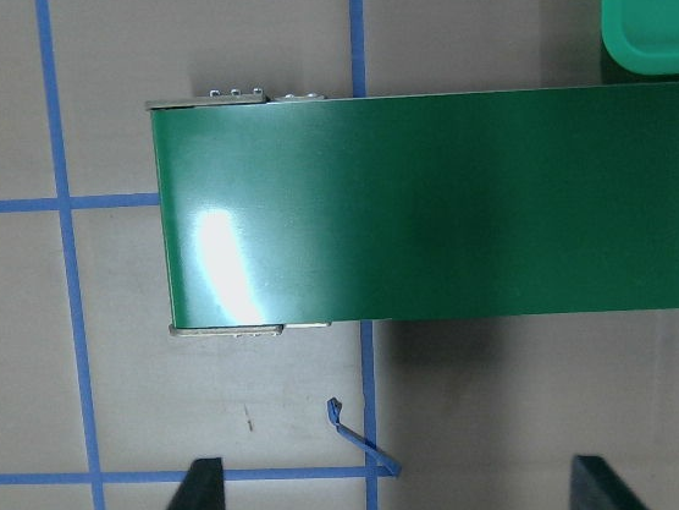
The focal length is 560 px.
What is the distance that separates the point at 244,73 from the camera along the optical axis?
0.439 meters

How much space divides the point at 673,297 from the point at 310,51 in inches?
12.40

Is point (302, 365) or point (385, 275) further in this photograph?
point (302, 365)

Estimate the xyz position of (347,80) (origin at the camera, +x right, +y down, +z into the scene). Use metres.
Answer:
(0.006, -0.135, 0.436)

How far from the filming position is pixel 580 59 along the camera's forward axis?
0.424 metres

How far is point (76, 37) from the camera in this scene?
1.448 feet

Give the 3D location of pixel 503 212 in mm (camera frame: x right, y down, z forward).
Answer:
(110, -29, 374)

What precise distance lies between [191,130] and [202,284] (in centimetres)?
10.4

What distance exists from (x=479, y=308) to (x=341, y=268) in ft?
0.323

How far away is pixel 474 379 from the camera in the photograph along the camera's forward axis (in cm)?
46.7

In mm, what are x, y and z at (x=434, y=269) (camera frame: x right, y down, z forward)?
(64, 10, 382)

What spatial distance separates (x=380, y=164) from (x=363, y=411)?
0.716 feet

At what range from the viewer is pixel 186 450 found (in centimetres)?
49.1

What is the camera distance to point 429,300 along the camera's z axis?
0.385 m

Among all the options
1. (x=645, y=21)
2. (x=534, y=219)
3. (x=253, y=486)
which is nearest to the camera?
(x=534, y=219)

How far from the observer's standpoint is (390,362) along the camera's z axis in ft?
1.538

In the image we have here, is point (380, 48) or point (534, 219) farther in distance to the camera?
point (380, 48)

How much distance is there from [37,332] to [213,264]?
0.649ft

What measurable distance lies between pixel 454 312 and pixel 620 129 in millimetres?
161

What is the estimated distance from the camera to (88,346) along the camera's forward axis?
48.0 cm

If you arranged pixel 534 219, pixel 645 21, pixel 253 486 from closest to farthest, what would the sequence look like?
pixel 534 219 < pixel 645 21 < pixel 253 486

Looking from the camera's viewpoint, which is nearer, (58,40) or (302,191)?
(302,191)

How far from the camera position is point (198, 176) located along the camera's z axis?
38.2cm
